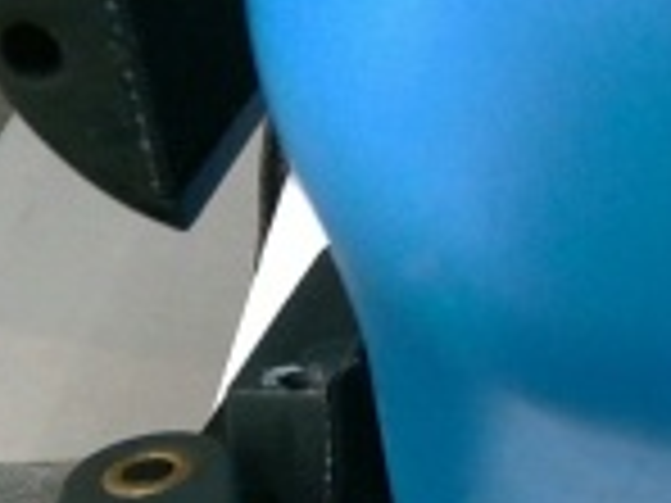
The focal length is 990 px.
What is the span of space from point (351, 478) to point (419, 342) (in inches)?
1.20

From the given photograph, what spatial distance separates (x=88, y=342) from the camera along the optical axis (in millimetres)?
1184

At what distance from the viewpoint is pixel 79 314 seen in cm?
121.0

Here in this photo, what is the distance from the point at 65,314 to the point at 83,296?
0.029m

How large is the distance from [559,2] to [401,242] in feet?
0.046

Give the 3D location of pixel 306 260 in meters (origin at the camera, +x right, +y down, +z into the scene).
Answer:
(-0.008, 0.003, 0.342)

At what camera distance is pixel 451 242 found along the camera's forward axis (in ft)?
0.153

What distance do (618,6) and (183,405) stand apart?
110.1cm

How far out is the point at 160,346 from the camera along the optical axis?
1166mm

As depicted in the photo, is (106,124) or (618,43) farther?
(106,124)

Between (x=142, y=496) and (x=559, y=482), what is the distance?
0.106ft

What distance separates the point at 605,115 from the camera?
1.63 inches

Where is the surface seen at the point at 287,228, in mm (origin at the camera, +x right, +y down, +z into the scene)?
(-14, -8, 352)

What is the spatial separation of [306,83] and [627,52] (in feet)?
0.054

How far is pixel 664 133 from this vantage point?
4.1 centimetres

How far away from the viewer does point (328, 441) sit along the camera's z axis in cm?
7.7

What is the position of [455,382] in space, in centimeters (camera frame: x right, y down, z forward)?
(0.7, 0.7, 5.2)

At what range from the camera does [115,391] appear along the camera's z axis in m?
1.140

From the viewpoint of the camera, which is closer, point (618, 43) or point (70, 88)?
point (618, 43)

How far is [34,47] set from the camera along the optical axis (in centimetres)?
6.3
